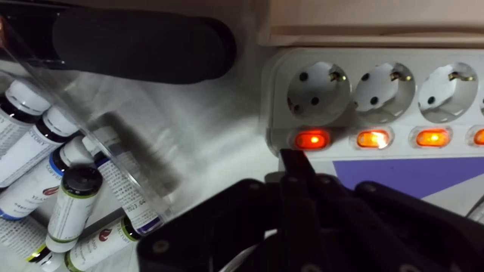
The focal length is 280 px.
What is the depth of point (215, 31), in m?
0.138
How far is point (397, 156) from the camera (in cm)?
19.2
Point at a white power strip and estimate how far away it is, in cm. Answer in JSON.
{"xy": [422, 82], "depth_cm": 17.1}
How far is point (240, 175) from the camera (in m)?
0.228
